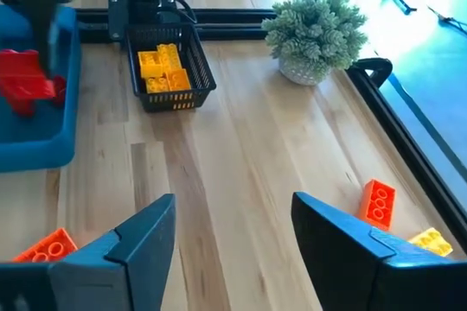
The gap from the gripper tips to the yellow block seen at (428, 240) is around 36.4 centimetres.
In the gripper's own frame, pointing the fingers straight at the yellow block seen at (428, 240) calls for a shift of 26.0 centimetres right and 16.6 centimetres down.
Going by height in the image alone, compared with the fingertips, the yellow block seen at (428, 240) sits lower.
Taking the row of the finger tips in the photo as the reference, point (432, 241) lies below it.
